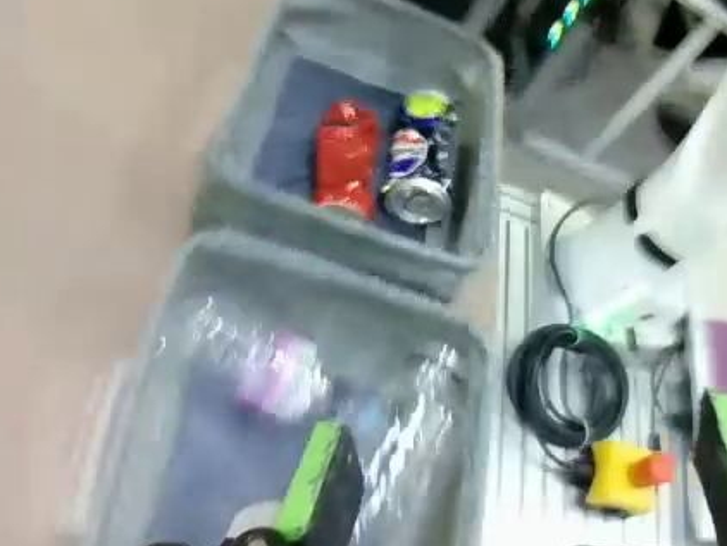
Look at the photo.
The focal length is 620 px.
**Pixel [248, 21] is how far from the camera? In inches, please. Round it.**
24 in

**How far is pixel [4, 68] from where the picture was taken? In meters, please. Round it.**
0.49 m

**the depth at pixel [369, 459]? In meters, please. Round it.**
0.44 m

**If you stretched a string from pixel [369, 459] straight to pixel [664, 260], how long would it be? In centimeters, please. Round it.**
42 cm

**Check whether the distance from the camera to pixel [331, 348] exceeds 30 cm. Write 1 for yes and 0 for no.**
1

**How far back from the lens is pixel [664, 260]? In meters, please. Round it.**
0.65 m

